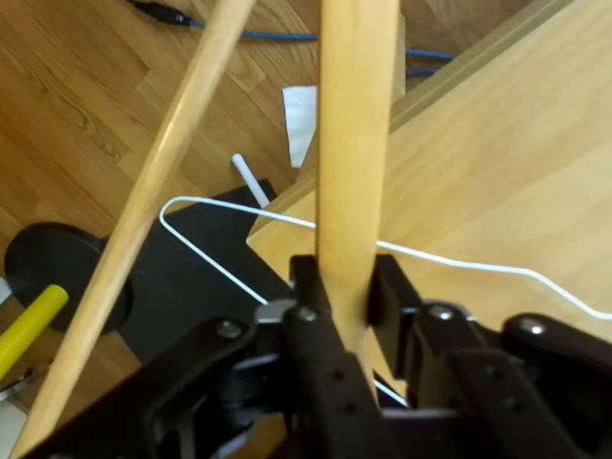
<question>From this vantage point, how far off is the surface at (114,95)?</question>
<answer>1126 mm</answer>
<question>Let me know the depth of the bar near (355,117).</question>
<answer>144 mm</answer>
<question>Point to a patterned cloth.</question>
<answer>no patterned cloth in view</answer>
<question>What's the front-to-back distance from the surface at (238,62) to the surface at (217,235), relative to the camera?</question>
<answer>164 mm</answer>
